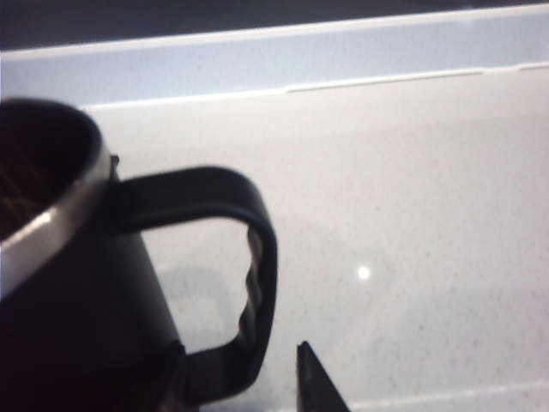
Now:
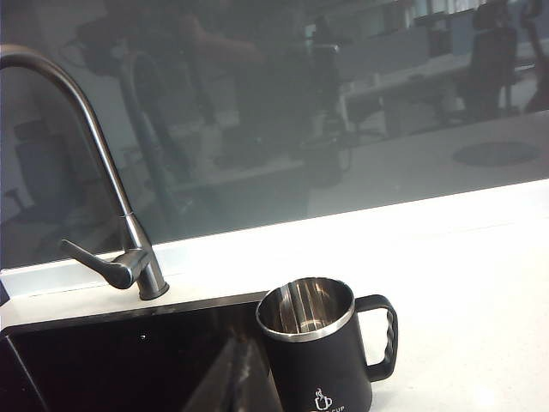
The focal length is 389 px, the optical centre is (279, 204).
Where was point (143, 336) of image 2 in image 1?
out of view
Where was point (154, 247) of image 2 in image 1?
out of view
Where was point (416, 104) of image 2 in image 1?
out of view
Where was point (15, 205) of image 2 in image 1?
out of view
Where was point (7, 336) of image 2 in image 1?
out of view
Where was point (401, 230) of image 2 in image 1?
[311, 72]
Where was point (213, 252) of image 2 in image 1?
out of view
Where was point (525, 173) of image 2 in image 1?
out of view
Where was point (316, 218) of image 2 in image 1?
[168, 38]
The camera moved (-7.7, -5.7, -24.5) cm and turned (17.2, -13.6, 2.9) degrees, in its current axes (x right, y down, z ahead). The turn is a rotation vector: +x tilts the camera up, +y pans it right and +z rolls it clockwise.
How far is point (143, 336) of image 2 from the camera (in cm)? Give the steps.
Same point in image 1: out of view, so can't triangulate
Depth by eye ≈ 56.8 cm
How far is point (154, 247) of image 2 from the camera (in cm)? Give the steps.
Same point in image 1: out of view, so can't triangulate
Depth by eye ≈ 69.6 cm
